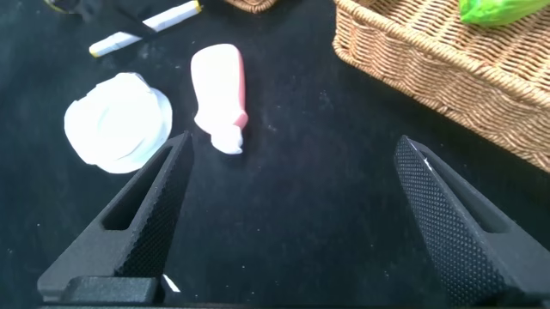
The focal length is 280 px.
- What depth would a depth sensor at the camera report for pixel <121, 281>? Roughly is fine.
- Approx. 0.06 meters
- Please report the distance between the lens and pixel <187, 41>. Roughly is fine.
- Approx. 0.34 meters
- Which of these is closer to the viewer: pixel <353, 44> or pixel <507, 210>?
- Pixel <507, 210>
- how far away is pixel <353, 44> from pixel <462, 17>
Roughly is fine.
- Approx. 0.09 meters
